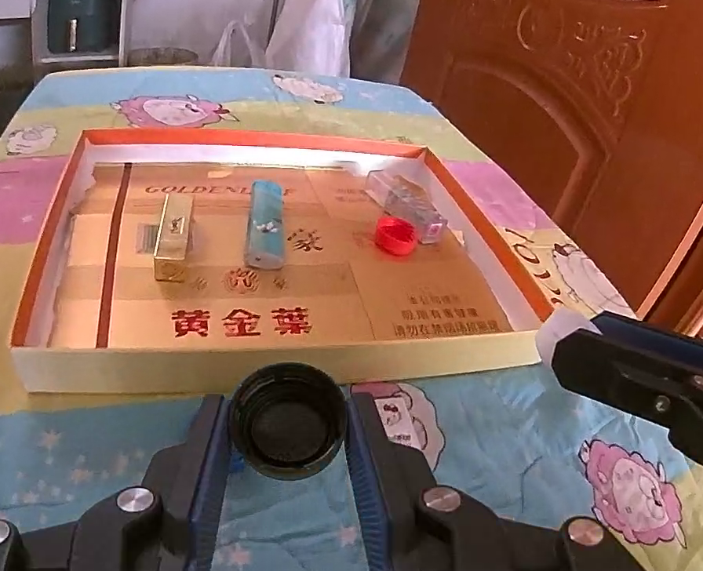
The 3D distance between the point at [64, 30] and the point at [272, 384] comes to 179 centimeters.
The distance from the point at [202, 176] to the point at [394, 234] is 16 centimeters.
The point at [394, 234] lies at roughly 35 centimeters from the camera.
Of the point at [12, 343] and the point at [272, 384], the one nearer the lens is the point at [272, 384].
Straight-line distance, the point at [456, 96] to the point at [374, 98]: 43 centimeters.
The estimated depth of the point at [202, 176] from the camera is 36 centimeters.
The distance from the camera to the point at [64, 30] is 130 centimeters.
